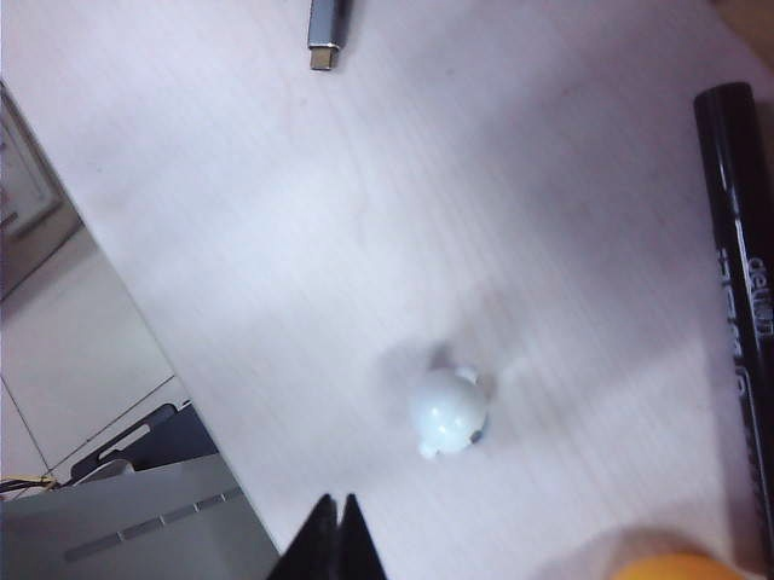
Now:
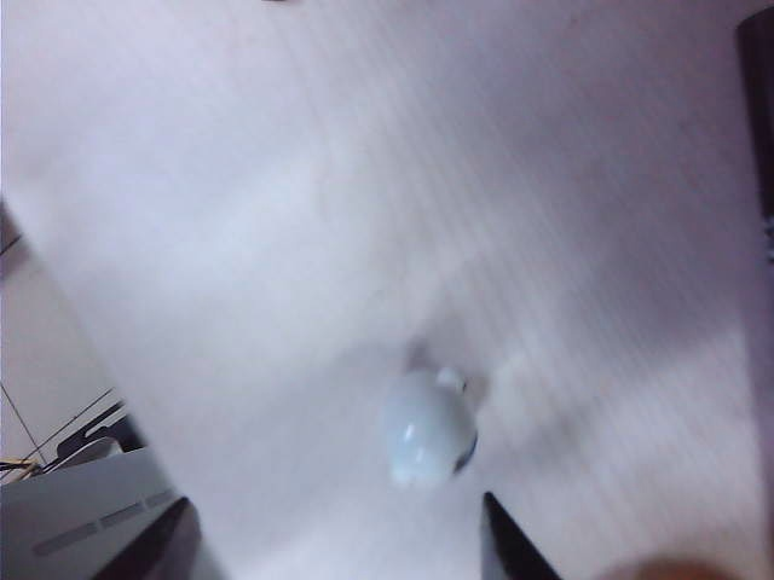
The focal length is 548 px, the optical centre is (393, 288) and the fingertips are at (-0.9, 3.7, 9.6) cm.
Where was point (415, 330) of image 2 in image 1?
[436, 337]
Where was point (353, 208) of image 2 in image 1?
[385, 239]
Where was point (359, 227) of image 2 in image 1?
[390, 254]
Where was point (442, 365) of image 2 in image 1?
[459, 364]
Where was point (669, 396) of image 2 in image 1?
[644, 394]
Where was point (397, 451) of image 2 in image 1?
[423, 431]
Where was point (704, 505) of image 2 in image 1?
[673, 483]
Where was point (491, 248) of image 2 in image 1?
[499, 272]
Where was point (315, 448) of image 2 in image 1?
[354, 433]
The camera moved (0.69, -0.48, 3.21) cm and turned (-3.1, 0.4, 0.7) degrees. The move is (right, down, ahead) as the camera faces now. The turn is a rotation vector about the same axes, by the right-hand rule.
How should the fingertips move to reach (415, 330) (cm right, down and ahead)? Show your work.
Match in image 1: (436, 337)
Lens distortion: small
Without the rotation = (436, 337) rotated by (3.1, -0.4, -0.7) degrees = (432, 307)
Shift in y = 307 - 330 = -23 px
Pixels from centre = 307 - 288 = 19 px
Depth = (focal length * move down - pixels from centre * move ahead) / shift = (548 * (-0.48) - 19 * 3.21) / (-23) = (-263.04 - 60.99) / (-23) = -324.03 / (-23) = 14.1 cm
Right of the camera = (x - centre x) * depth / focal length = (415 - 393) * 14.1 / 548 = 0.6 cm
Down from the camera = (y - centre y) * depth / focal length = (330 - 288) * 14.1 / 548 = 1.1 cm
Offset = (right, down, depth) - fingertips = (0.6, 1.1, 14.1) - (-0.9, 3.7, 9.6) = (1.5, -2.6, 4.5) cm
Is that point where the fingertips would close? no
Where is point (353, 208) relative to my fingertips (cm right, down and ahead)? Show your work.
Match in image 1: (385, 239)
Lens distortion: small
Without the rotation = (385, 239) rotated by (3.1, -0.4, -0.7) degrees = (380, 209)
Shift in x = 380 - 353 = 27 px
Pixels from centre = 380 - 393 = -13 px
Depth = (focal length * move right - pixels from centre * move ahead) / shift = (548 * 0.69 - (-13) * 3.21) / 27 = (378.12 - (-41.73)) / 27 = 419.85 / 27 = 15.6 cm
Right of the camera = (x - centre x) * depth / focal length = (353 - 393) * 15.6 / 548 = -1.1 cm
Down from the camera = (y - centre y) * depth / focal length = (208 - 288) * 15.6 / 548 = -2.3 cm
Offset = (right, down, depth) - fingertips = (-1.1, -2.3, 15.6) - (-0.9, 3.7, 9.6) = (-0.2, -6.0, 6.0) cm
Is that point where the fingertips would close? no
